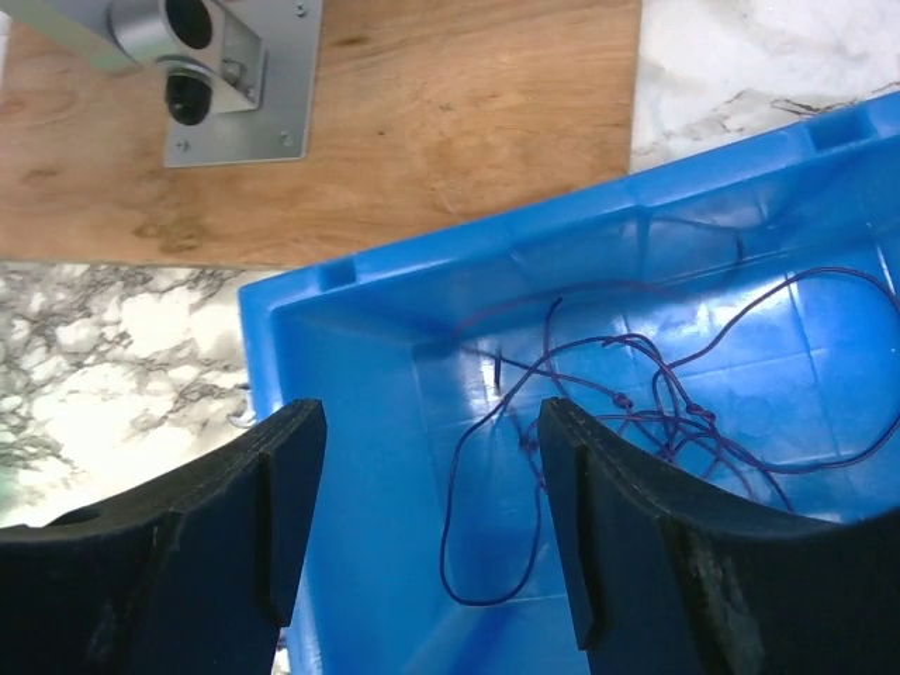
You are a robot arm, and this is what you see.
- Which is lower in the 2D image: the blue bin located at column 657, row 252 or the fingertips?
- The fingertips.
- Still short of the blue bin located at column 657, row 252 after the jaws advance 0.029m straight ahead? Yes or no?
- Yes.
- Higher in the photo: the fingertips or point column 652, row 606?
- The fingertips.
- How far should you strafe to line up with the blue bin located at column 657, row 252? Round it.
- 8cm right.
